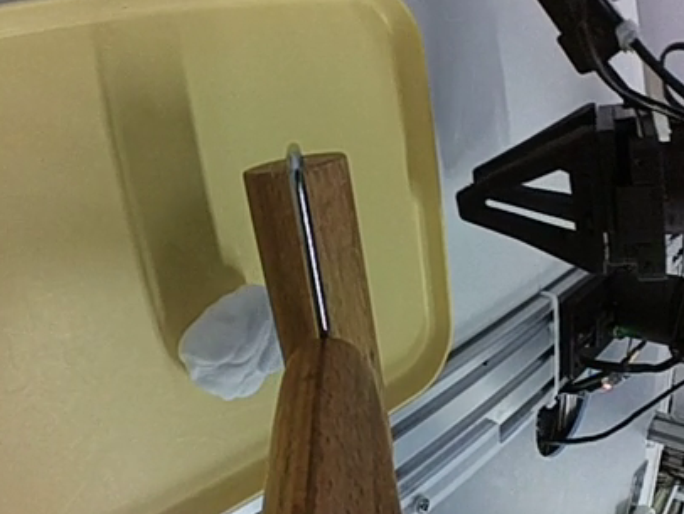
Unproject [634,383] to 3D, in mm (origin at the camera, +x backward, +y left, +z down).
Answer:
(-583, -331, 143)

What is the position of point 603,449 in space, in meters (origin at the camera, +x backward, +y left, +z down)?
(-0.560, -0.287, 0.210)

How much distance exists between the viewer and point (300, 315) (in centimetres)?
15.1

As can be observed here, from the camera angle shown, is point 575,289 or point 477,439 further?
point 575,289

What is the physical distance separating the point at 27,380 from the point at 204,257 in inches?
3.41

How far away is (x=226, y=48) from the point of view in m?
0.22

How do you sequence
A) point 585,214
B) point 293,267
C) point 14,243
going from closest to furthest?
point 293,267 → point 14,243 → point 585,214

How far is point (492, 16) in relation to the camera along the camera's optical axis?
1.117 ft

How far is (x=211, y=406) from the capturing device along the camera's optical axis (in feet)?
0.79

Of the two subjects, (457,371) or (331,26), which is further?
(457,371)

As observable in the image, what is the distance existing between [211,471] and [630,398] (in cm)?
52.1

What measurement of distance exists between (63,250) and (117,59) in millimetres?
73

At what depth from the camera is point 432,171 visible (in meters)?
0.30

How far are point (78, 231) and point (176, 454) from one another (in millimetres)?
105

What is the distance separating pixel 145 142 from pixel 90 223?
0.04 m

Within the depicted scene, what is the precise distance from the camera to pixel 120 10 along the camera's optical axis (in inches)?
7.54

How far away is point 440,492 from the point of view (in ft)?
1.14

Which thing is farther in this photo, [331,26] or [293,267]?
[331,26]

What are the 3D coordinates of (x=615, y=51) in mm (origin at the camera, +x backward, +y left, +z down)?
(-226, -122, -92)

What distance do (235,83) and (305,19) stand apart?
0.05 m

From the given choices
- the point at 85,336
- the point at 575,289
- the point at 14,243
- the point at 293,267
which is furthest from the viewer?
the point at 575,289

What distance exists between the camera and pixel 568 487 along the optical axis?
20.13 inches

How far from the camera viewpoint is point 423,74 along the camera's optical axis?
29.0 centimetres
